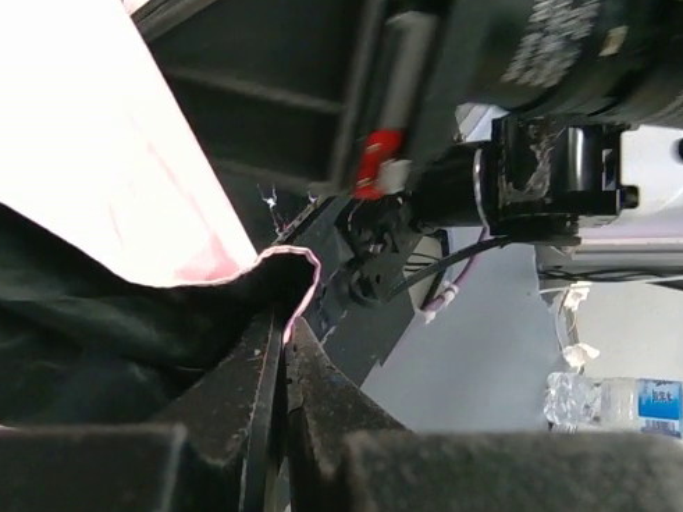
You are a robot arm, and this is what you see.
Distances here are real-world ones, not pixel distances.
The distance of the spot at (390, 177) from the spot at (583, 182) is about 25.1 cm.
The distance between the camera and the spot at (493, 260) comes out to 62.4 cm.
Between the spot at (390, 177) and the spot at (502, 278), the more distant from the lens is the spot at (502, 278).
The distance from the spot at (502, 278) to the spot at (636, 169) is 28.6 cm.
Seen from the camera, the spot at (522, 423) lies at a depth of 69.5 cm.
